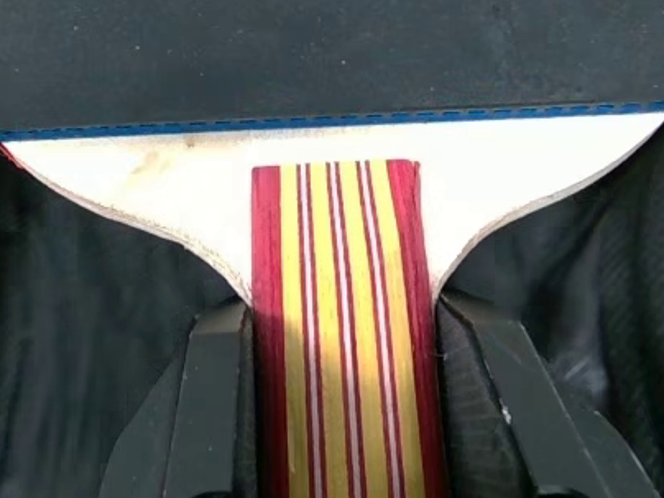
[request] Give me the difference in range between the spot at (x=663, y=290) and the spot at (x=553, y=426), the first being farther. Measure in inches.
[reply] approximately 1.8 in
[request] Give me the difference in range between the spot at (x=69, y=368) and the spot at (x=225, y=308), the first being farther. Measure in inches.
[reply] approximately 1.0 in
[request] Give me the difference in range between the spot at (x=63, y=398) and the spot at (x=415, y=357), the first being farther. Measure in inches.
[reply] approximately 1.0 in
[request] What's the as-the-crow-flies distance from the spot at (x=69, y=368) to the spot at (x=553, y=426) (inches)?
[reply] approximately 3.2 in
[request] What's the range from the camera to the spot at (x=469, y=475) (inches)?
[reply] approximately 2.9 in
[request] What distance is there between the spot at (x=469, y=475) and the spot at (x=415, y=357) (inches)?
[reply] approximately 0.6 in
